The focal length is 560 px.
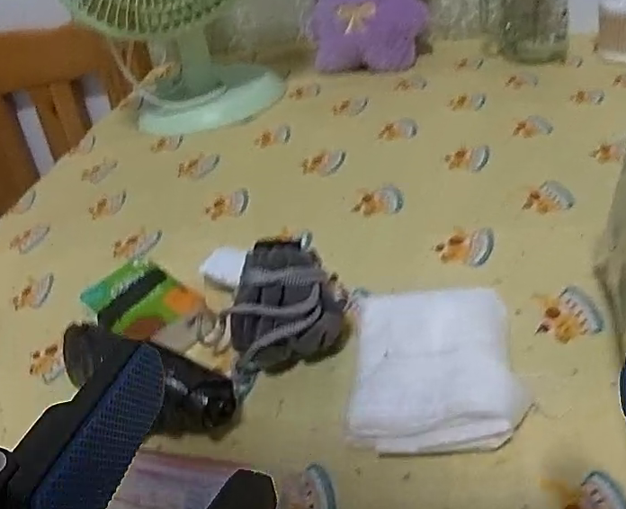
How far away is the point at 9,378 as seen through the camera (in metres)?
0.305

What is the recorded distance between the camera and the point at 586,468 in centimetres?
19.9

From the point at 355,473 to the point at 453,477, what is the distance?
1.63 inches

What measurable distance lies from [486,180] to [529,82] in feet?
0.690

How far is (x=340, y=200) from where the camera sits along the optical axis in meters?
0.404

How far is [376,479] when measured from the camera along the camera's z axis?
220 millimetres

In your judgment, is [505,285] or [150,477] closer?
[150,477]

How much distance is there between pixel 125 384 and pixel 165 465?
152 mm

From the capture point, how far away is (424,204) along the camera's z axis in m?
0.379

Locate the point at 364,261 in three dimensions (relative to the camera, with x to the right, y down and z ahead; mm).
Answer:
(32, 4, 342)

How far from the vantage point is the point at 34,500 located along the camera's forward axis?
0.073 metres

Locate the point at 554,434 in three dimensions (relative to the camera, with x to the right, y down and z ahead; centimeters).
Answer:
(10.2, 8.1, 21.6)

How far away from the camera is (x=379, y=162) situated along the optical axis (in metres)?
0.439

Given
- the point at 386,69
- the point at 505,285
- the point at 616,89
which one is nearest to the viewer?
the point at 505,285

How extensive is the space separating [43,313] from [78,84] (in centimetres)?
58.6

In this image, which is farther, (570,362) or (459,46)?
(459,46)

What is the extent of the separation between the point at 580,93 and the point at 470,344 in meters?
0.378

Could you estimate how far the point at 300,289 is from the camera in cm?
27.2

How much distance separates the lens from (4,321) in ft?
1.157

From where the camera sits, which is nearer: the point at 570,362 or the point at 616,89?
the point at 570,362

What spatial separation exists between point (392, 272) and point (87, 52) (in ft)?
2.157

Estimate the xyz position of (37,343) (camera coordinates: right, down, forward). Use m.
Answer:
(-0.182, 0.062, 0.330)

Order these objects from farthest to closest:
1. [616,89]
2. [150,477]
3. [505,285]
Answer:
1. [616,89]
2. [505,285]
3. [150,477]
